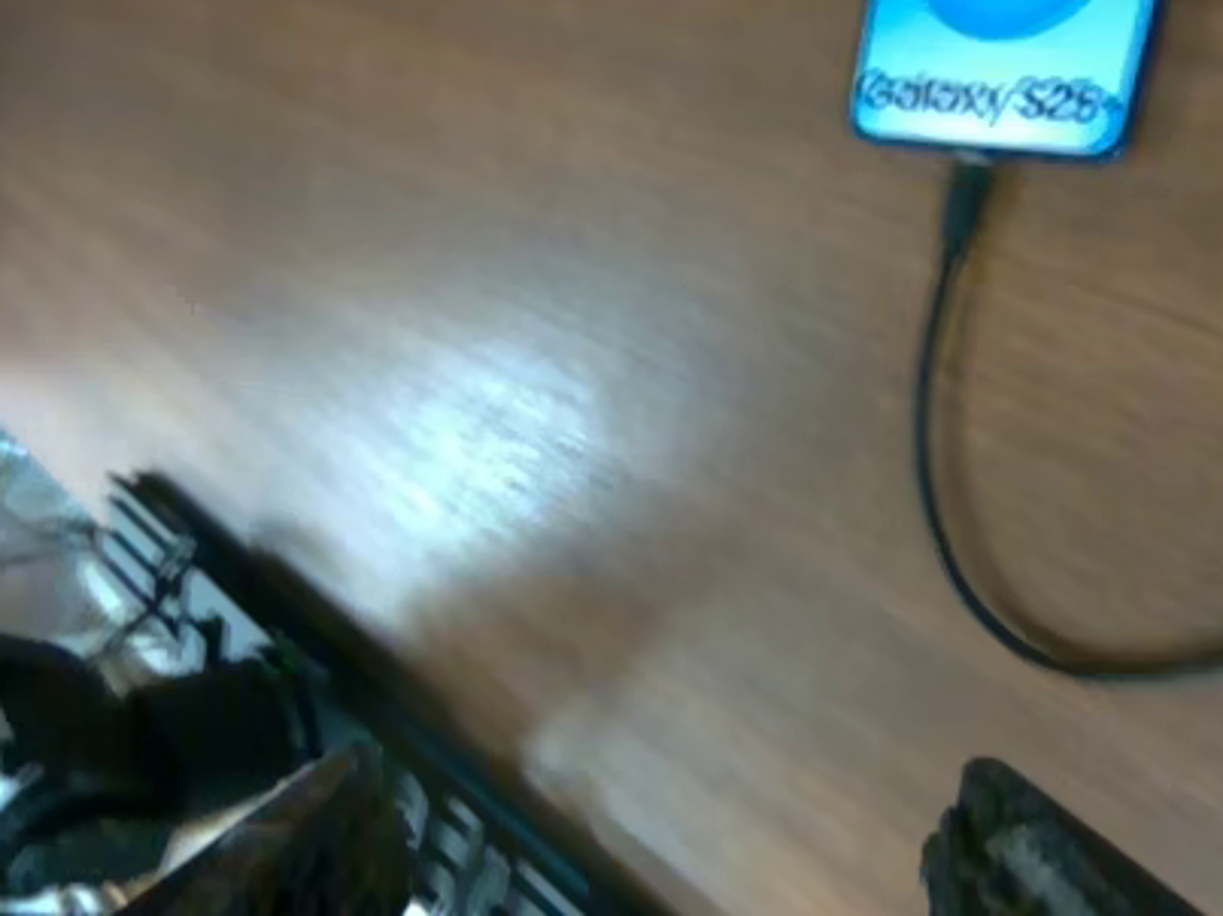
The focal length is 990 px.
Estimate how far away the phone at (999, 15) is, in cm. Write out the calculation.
Actual size: about 7.3 cm
Endpoints: (872, 1), (1149, 32)
Size in pixels = sqrt((1149 - 872)^2 + (32 - 1)^2) = 279 px
Depth = focal length * actual size / size in pixels = 990 * 7.3 / 279 = 25.9 cm
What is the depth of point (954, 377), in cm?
27.0
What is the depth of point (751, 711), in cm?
32.1
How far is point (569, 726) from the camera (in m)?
0.371
